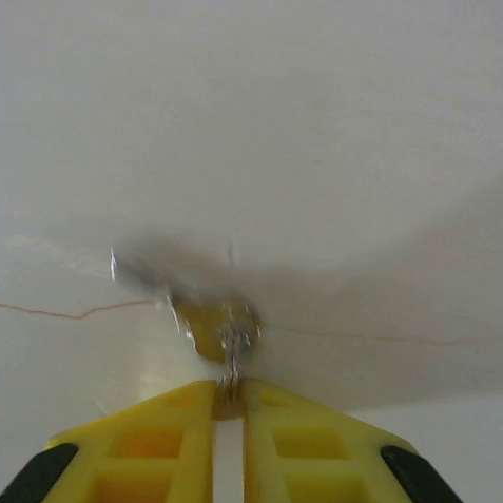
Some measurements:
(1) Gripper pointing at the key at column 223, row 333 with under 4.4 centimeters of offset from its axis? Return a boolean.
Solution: true
